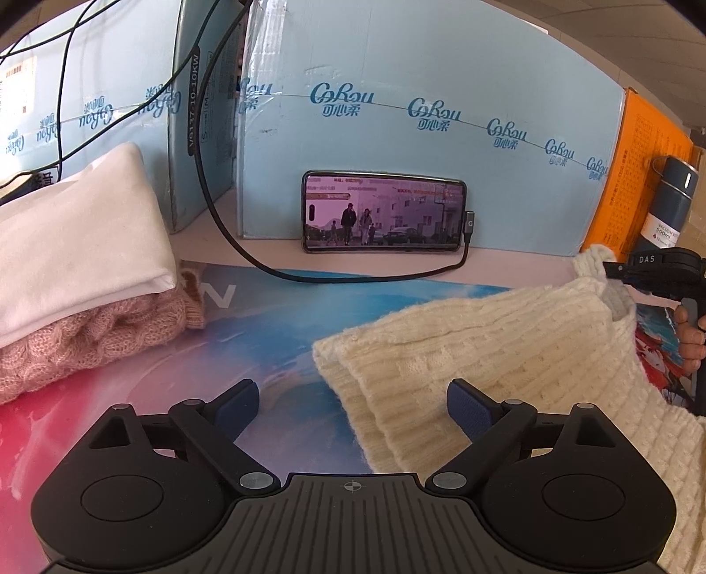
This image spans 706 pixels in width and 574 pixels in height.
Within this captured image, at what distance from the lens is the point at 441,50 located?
230mm

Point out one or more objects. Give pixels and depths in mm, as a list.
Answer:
- phone [383, 213]: 298 mm
- light blue box [424, 111]: 263 mm

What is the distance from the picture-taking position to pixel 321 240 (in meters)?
0.294

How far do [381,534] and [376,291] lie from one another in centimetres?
21.8

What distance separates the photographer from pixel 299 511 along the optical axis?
0.051m

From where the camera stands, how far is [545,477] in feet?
0.177

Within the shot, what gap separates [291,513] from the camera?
1.96 inches

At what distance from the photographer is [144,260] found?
0.428 feet

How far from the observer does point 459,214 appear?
317 millimetres

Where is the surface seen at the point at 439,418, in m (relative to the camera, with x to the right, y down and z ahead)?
(0.035, 0.048, 0.127)

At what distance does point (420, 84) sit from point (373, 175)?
0.330 ft

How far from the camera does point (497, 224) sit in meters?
0.353

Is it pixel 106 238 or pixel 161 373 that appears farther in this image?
pixel 161 373

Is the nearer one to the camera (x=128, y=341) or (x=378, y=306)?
(x=128, y=341)

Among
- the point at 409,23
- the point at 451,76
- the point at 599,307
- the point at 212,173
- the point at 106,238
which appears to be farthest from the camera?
the point at 212,173

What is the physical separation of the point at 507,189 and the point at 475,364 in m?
0.265

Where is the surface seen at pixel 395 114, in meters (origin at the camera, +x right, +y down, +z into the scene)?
(0.037, -0.171, 0.261)

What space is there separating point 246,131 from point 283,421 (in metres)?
0.233
